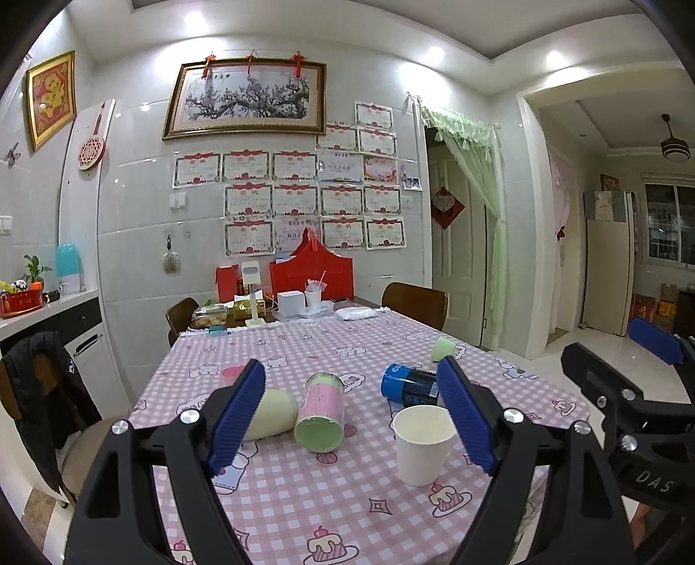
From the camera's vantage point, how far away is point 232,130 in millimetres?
1215

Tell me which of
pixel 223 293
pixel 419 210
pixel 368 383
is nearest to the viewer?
pixel 368 383

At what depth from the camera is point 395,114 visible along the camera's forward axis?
5.178 ft

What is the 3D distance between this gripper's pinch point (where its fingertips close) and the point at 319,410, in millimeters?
242

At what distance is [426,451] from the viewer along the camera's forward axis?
234 millimetres

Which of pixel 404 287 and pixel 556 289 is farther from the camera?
pixel 556 289

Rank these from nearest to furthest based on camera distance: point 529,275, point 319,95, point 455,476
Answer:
point 455,476 < point 319,95 < point 529,275

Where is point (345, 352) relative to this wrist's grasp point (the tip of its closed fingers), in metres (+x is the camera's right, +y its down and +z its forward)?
(-0.010, 0.129, 0.566)

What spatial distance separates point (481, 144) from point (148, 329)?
2796 millimetres

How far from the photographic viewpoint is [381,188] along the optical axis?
1619mm

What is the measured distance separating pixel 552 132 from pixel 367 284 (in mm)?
2620

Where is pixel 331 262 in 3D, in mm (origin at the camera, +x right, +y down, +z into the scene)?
(-92, -142, 1337)

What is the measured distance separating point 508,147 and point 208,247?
8.358ft

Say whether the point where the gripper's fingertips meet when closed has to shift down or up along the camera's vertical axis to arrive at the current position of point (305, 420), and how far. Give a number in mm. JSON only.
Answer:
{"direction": "down", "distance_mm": 136}

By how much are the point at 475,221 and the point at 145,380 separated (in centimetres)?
290.3

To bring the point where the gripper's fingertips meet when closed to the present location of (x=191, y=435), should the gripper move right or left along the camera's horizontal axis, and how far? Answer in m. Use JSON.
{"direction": "left", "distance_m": 0.048}

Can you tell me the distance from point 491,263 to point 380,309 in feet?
5.444

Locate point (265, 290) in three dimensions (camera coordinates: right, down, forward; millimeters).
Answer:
(-469, 2, 1441)

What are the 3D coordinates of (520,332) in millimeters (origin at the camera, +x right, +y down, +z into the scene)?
(1565, 385, 2081)

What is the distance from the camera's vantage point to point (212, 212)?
4.173 feet

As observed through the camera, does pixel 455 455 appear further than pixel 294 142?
No

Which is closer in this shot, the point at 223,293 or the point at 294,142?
the point at 223,293

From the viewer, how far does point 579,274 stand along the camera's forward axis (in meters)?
2.327

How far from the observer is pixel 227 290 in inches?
47.63

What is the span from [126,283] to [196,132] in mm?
936

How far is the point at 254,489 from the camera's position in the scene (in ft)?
0.820

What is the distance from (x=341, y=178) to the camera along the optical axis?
151.5 cm
